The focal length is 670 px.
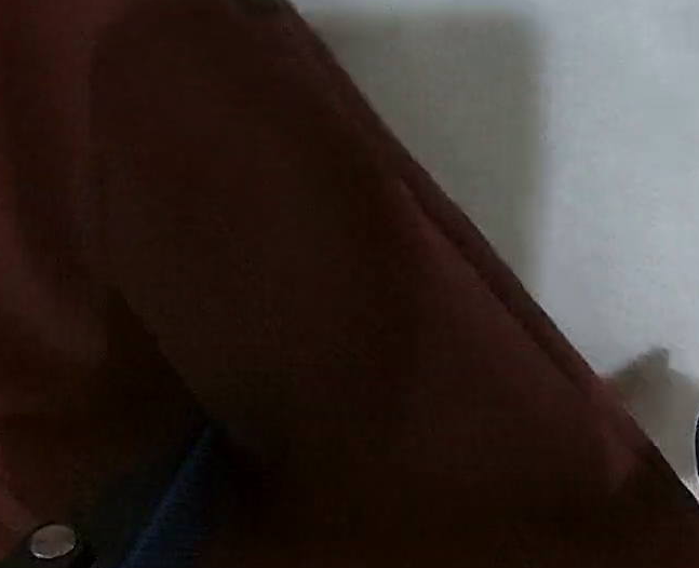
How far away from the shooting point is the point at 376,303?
13.2 centimetres

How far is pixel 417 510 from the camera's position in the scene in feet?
0.448

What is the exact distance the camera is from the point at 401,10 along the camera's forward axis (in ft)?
0.422

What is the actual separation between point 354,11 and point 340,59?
0.011 m

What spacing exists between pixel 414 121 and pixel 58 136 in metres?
0.079

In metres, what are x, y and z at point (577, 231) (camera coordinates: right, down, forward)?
(0.045, -0.010, 0.127)

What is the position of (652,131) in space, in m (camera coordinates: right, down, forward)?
(0.060, -0.030, 0.120)

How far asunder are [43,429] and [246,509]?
52 millimetres

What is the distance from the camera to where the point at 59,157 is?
0.136 m

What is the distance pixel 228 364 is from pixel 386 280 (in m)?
0.037

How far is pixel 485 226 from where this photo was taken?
0.132 m

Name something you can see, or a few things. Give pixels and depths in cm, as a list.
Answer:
- pants [39,136]: 13.6 cm

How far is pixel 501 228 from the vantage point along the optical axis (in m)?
0.131

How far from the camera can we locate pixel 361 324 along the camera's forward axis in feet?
0.433

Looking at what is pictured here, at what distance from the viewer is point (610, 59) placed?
0.393 feet
